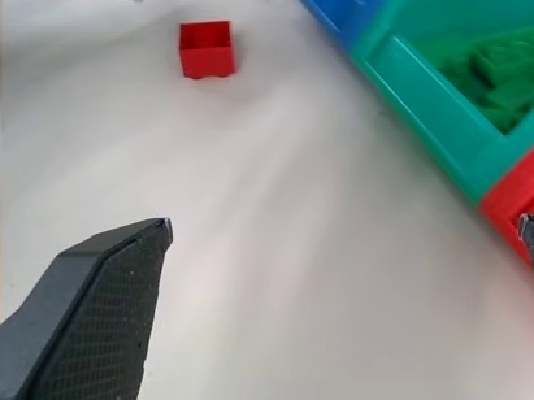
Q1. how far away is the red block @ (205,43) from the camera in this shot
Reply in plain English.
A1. 31.6 centimetres or so.

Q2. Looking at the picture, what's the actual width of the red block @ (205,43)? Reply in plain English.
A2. Probably around 3.0 centimetres.

